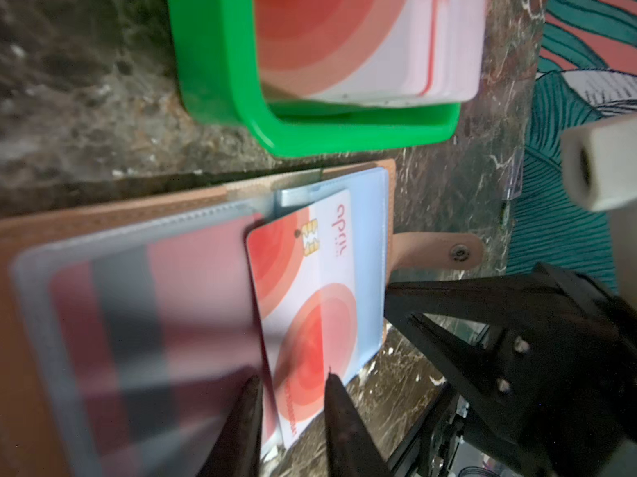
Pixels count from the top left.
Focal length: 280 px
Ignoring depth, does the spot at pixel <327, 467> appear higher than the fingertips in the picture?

no

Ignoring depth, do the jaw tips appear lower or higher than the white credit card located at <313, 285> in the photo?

lower

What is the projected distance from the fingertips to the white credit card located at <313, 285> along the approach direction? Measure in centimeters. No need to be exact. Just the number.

2

